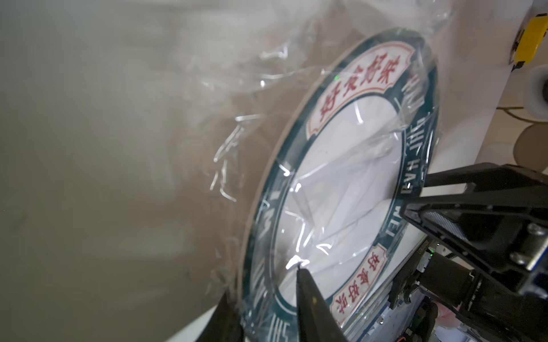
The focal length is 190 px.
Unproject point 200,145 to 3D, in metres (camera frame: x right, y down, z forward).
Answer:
(-0.023, -0.007, 0.060)

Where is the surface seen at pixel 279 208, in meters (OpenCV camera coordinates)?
(0.003, 0.015, 0.078)

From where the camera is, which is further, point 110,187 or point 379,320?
point 379,320

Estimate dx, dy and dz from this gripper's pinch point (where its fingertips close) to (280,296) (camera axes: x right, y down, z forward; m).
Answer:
(0.003, 0.009, 0.001)

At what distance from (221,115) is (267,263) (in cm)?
6.1

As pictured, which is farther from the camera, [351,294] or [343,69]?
[351,294]

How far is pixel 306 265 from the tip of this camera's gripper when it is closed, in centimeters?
2.3

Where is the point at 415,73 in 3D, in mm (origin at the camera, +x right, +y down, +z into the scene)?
(79, -50, 106)

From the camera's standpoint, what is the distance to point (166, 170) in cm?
5.8

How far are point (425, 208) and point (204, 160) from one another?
0.572ft

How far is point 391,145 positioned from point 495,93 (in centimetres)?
40.5

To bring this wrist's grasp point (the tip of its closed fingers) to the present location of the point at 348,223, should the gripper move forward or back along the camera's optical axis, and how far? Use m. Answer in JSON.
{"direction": "forward", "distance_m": 0.030}

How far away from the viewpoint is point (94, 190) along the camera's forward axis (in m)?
0.05

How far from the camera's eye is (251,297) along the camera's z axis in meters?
0.08

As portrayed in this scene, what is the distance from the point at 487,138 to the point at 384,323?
48.5 cm

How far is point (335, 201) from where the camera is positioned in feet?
0.35

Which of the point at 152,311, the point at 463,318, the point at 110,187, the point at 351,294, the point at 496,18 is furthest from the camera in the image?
the point at 463,318

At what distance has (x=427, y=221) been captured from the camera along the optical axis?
155 mm

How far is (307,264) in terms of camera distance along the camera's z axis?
0.11 m

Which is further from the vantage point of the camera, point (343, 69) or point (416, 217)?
point (416, 217)

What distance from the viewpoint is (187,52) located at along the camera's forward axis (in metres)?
0.05

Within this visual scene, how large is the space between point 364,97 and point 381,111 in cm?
2.2

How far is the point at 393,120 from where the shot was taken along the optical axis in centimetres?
11.1

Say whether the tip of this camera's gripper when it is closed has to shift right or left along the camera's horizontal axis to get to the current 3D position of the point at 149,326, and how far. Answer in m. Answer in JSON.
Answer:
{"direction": "left", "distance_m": 0.048}

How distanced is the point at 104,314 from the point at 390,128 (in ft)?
0.50

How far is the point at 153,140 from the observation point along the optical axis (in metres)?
0.05

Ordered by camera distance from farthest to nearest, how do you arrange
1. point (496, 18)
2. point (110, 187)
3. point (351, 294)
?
point (496, 18) > point (351, 294) > point (110, 187)
